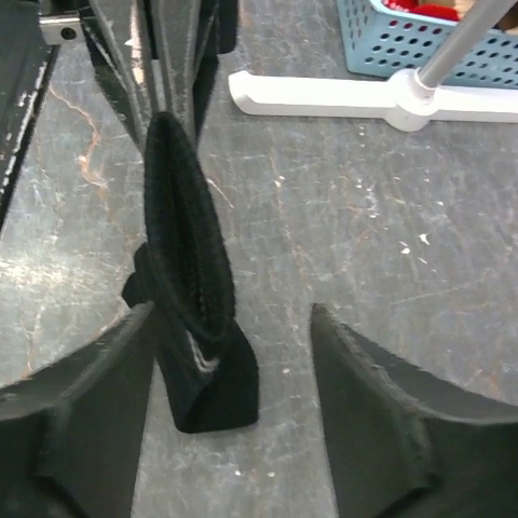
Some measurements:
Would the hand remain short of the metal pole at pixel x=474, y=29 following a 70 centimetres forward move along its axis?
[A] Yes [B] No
B
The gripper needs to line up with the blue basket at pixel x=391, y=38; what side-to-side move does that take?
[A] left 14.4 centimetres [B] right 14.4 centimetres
B
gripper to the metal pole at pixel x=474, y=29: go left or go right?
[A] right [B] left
A
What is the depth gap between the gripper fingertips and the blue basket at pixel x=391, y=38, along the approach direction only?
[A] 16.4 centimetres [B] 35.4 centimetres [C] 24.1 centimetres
B
